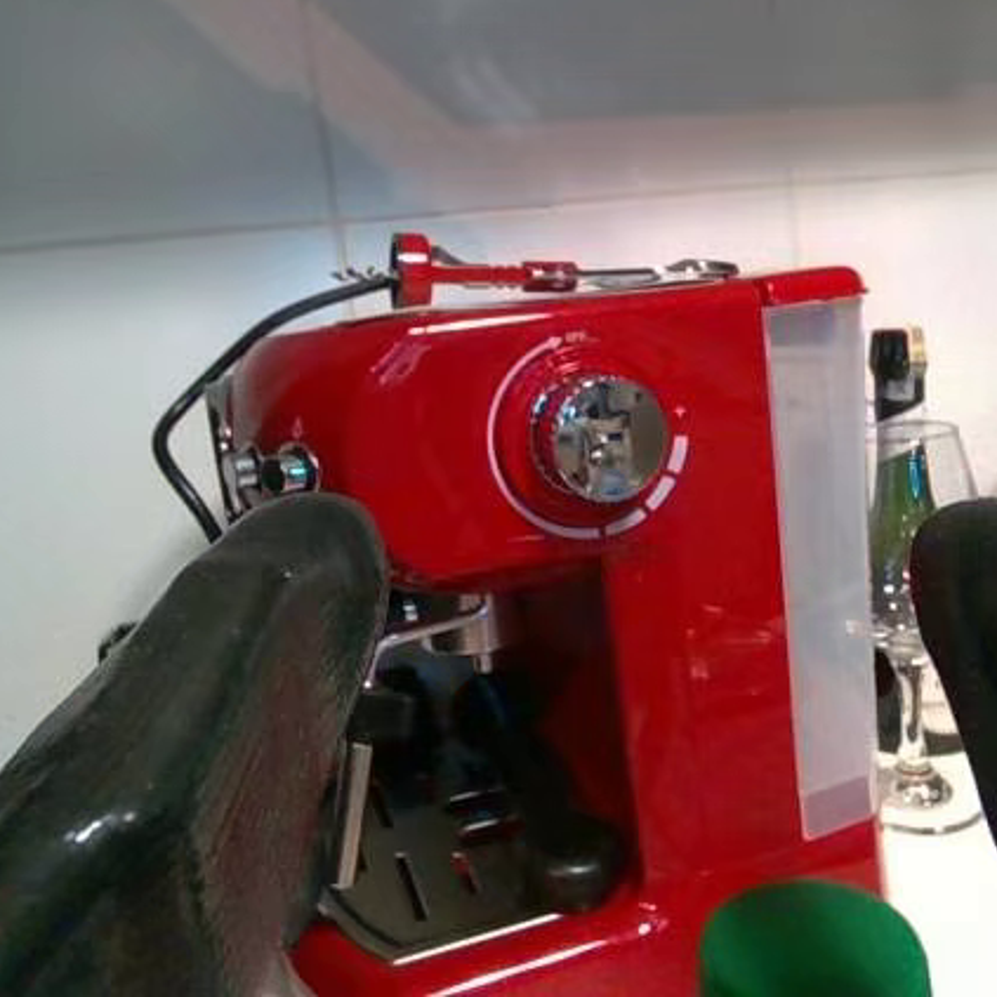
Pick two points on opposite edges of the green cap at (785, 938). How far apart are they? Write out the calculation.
Physical span: about 2.9 cm
Opposite edges: (703, 938), (915, 938)
Span in the image = 915 - 703 = 212 px
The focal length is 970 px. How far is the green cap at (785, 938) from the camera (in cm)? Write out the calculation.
Distance from the camera = focal length * physical span / span in the image = 970 * 2.9 / 212 = 13.3 cm
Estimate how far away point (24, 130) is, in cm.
47.8
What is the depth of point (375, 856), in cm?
42.5
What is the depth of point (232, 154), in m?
0.509
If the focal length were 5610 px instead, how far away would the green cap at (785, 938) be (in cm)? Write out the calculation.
Distance from the camera = focal length * physical span / span in the image = 5610 * 2.9 / 212 = 76.7 cm
